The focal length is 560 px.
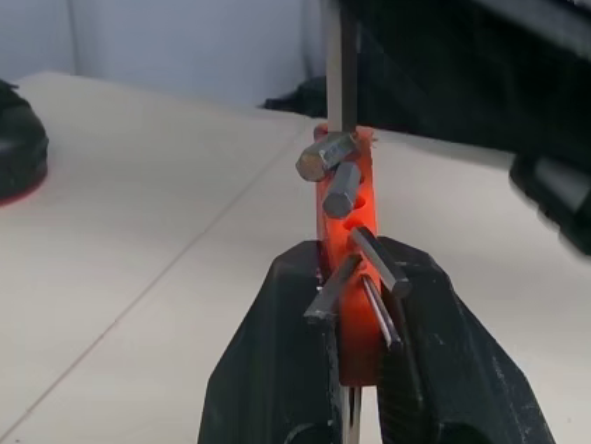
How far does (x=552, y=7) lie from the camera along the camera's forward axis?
78 mm

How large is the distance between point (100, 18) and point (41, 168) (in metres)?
0.59

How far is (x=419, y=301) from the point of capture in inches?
2.92

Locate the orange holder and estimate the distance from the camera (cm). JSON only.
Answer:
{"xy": [346, 243], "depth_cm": 8.4}

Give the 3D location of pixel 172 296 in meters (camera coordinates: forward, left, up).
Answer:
(0.348, 0.076, -0.047)

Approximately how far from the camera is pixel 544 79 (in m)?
0.09

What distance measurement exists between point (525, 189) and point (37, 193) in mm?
426

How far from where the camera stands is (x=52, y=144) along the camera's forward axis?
54.0cm

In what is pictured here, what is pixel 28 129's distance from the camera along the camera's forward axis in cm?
45.0

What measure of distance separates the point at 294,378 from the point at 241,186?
0.43 metres

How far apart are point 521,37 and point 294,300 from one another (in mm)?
50

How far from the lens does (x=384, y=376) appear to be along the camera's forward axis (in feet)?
0.24

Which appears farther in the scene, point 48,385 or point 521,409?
point 48,385

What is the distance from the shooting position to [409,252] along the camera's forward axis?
0.09 metres

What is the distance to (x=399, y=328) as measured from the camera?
71 mm

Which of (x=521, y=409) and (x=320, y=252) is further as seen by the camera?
(x=320, y=252)

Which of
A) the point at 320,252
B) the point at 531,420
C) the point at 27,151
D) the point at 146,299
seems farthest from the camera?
the point at 27,151

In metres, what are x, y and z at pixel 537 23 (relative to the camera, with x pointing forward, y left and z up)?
(0.078, -0.035, 0.028)
